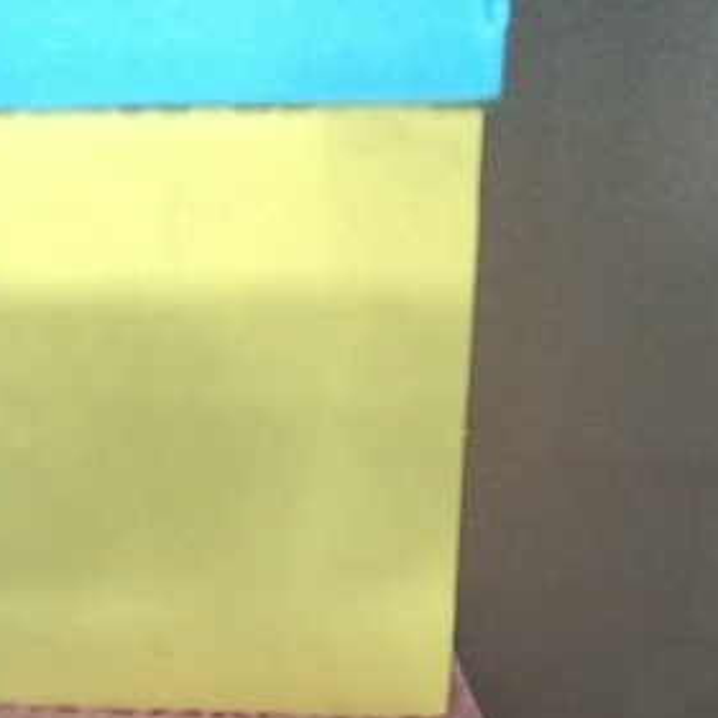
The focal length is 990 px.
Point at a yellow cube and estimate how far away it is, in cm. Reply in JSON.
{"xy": [175, 336], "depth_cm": 9.7}
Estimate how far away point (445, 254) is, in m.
0.09
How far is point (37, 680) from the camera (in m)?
0.11
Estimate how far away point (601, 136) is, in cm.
14.3
